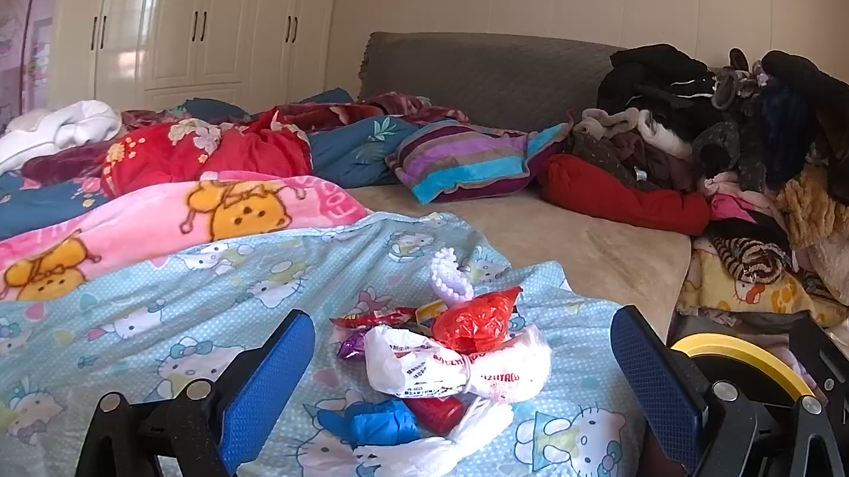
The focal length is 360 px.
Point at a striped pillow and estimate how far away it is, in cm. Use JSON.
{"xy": [446, 161], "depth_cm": 87.2}
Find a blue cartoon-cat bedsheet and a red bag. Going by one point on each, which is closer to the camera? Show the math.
Blue cartoon-cat bedsheet: at (565, 462), depth ≈ 24.5 cm
Red bag: at (473, 326), depth ≈ 29.2 cm
Depths: 24.5 < 29.2
Closer: blue cartoon-cat bedsheet
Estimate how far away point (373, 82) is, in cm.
220.7
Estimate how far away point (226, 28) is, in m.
1.987
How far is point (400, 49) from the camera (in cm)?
209.6
